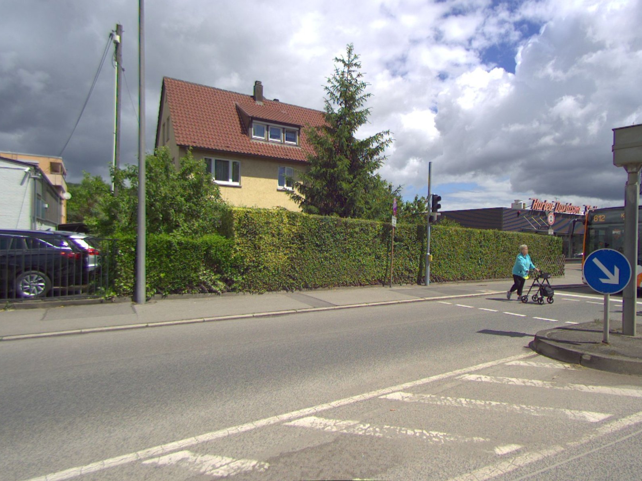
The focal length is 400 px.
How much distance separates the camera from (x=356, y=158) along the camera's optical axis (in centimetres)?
1640

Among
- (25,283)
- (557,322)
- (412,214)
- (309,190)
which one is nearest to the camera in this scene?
(557,322)

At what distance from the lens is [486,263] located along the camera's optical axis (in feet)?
52.6

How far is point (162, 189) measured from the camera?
910 cm

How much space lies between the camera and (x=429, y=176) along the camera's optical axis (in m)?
13.7

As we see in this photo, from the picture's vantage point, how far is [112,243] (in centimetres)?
921

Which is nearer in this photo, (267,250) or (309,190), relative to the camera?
(267,250)

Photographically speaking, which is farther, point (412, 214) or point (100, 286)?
point (412, 214)

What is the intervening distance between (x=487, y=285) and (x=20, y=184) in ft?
88.8

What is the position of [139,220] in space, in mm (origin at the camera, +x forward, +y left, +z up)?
(9127, 4059, 429)

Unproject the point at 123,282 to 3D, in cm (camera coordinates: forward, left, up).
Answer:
(920, 443, -91)

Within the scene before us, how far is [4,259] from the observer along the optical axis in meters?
8.71

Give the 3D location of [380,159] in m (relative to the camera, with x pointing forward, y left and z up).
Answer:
(15.78, -2.43, 3.12)

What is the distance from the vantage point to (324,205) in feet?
53.8

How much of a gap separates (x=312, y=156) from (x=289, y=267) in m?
7.46

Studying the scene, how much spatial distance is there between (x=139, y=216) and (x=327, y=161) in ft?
29.1

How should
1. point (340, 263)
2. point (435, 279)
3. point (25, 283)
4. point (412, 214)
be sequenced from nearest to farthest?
point (25, 283)
point (340, 263)
point (435, 279)
point (412, 214)

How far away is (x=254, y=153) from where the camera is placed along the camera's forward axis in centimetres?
2394

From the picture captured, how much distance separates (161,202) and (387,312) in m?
5.79

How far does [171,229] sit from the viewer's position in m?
9.70

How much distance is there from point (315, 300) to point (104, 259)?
4.87 metres

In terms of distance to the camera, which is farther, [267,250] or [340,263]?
[340,263]

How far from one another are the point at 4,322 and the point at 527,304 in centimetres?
1084
